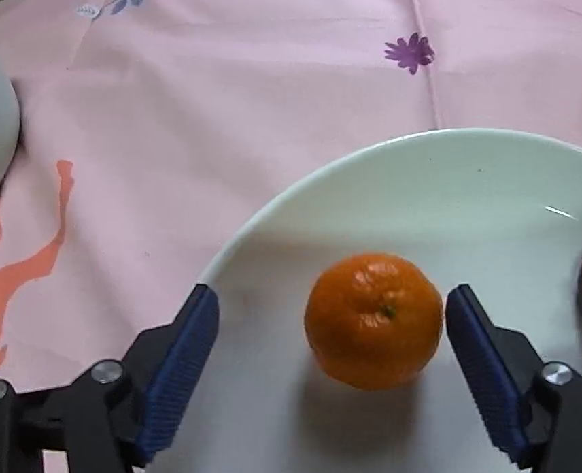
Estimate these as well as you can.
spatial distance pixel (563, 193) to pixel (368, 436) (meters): 0.13
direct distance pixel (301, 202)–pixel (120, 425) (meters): 0.11
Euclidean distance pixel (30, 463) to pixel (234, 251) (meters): 0.10
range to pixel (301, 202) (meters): 0.16
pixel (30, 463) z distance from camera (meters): 0.07
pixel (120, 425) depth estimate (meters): 0.07
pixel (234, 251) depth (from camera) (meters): 0.14
